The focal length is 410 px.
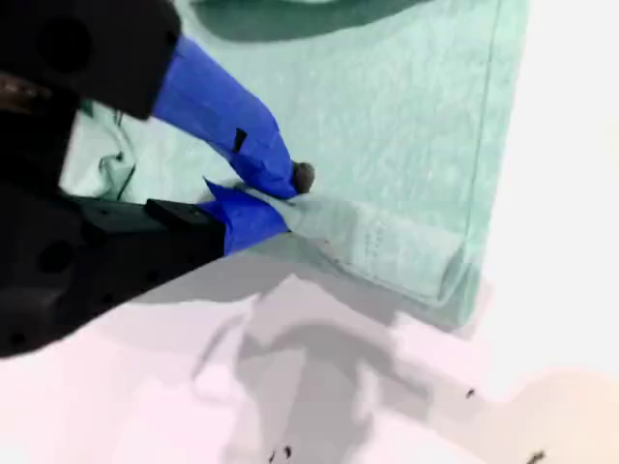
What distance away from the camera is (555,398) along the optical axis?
9.2 cm

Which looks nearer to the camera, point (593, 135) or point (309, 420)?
point (593, 135)

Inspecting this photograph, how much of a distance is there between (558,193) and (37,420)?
0.269 m

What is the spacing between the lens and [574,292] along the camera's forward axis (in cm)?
9.1

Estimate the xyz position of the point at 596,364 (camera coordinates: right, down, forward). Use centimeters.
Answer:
(5.5, 3.2, 8.8)

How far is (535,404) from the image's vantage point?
0.094m

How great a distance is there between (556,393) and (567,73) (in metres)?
0.077

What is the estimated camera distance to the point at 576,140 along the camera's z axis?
92 millimetres

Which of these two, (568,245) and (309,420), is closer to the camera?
(568,245)

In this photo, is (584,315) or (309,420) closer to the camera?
(584,315)

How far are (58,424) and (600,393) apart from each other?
23.6 centimetres

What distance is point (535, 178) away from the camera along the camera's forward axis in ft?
0.314

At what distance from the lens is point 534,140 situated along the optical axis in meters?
0.096

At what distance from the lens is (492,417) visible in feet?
0.325

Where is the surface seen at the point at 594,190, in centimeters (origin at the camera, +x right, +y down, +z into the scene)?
(5.5, -0.8, 9.0)

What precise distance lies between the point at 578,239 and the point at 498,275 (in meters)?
0.019

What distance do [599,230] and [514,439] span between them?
55 millimetres

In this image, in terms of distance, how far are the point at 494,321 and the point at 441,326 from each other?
13 millimetres

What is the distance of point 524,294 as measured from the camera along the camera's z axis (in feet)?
0.316

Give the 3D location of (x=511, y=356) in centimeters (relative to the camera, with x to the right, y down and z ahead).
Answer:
(4.1, 3.4, 9.7)

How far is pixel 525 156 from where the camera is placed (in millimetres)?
97
